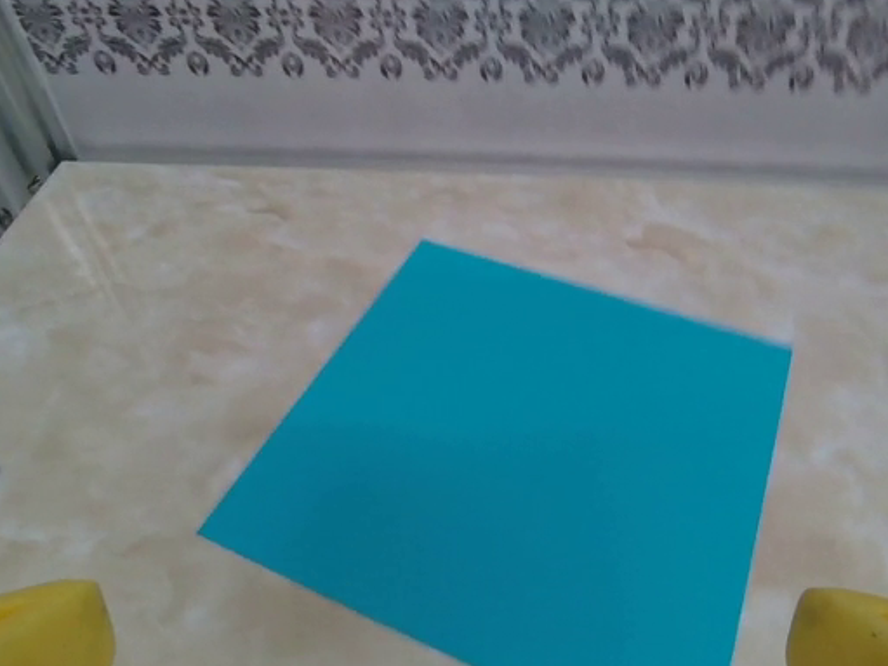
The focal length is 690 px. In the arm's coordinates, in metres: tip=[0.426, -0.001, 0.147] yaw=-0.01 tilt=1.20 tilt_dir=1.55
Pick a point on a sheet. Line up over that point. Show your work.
Sheet: at (527, 470)
Spot straight below the gripper: below the image
Error right in the image: about 0.035 m
Error up in the image: about 0.120 m
Image right, in the arm's axes = (cos(yaw), sin(yaw)) = (cos(-0.01), sin(-0.01)) = (1.000, -0.010)
Image up, in the arm's axes = (-sin(yaw), cos(yaw)) = (0.010, 1.000)
Move = error right * image right + error up * image up = 0.035 * (1.000, -0.010) + 0.120 * (0.010, 1.000) = (0.036, 0.120) m
New position = tip + move = (0.426, -0.001) + (0.036, 0.120) = (0.462, 0.119) m
Length of the move = sqrt(0.036^2 + 0.120^2) = 0.125 m
Lined up before moving (within 0.02 m)? 0.125 >= 0.02, so no
